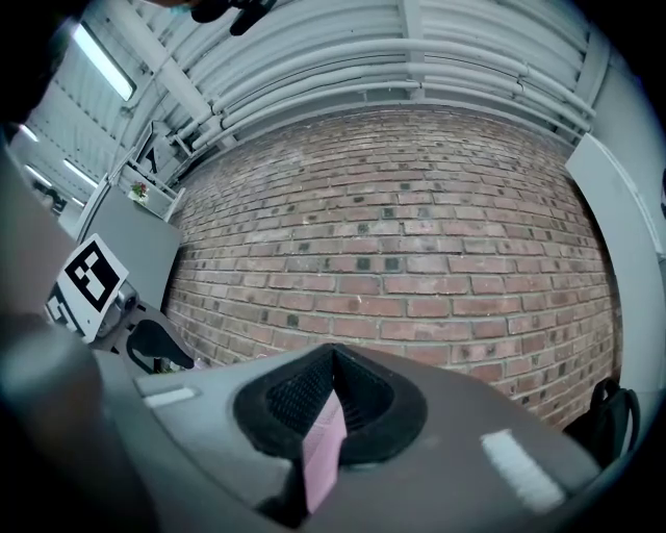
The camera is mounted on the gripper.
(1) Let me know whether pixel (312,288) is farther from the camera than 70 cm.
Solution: No.
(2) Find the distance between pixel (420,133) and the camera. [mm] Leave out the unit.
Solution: 587
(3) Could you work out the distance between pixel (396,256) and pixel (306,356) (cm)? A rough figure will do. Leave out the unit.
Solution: 40
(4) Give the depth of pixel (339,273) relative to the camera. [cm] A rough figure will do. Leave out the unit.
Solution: 46
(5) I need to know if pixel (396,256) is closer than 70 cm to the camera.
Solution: Yes.
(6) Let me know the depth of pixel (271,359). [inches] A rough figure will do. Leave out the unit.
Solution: 3
